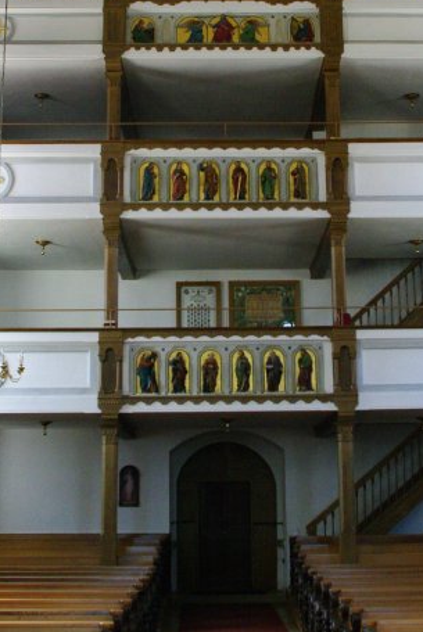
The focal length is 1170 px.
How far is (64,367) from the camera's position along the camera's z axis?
1552 centimetres

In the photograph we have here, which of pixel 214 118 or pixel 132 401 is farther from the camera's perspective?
pixel 214 118

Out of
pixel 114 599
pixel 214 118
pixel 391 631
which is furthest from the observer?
pixel 214 118

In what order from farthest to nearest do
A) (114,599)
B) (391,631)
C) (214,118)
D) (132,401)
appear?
(214,118)
(132,401)
(114,599)
(391,631)

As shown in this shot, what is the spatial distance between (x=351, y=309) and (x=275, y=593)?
488 cm

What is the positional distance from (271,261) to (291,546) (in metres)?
4.55

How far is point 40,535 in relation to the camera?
18.2 m

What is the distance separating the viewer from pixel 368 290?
1974 cm

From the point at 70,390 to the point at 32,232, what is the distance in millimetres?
2745

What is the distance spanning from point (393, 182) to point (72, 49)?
4926 millimetres

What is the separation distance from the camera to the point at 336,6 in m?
16.3

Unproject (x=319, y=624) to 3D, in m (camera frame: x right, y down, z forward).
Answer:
(1.18, 3.33, 13.02)

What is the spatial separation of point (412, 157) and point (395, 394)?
10.8ft

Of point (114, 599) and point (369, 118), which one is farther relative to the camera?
point (369, 118)

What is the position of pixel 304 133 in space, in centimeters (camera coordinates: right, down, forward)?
(156, -305, 1944)

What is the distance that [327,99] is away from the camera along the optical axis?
1624cm

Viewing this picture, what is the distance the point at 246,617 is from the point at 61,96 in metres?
8.29

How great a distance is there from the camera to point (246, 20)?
16707mm

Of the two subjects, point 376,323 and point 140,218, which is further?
point 376,323

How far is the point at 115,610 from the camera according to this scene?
9.50 meters

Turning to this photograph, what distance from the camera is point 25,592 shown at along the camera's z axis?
35.8 feet

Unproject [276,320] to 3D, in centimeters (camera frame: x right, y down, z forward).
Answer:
(108, 7, 1948)

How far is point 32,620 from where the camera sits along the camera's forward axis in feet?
28.4
